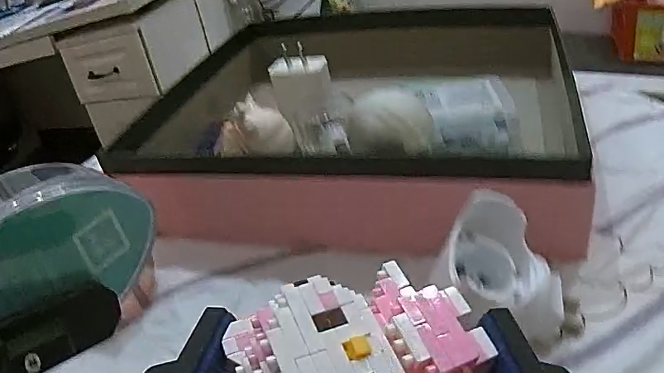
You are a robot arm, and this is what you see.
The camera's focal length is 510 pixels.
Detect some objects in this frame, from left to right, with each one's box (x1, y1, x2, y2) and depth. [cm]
1. pink black storage box: [100, 7, 595, 260]; 24.1 cm
2. white power adapter: [268, 48, 332, 127]; 34.5 cm

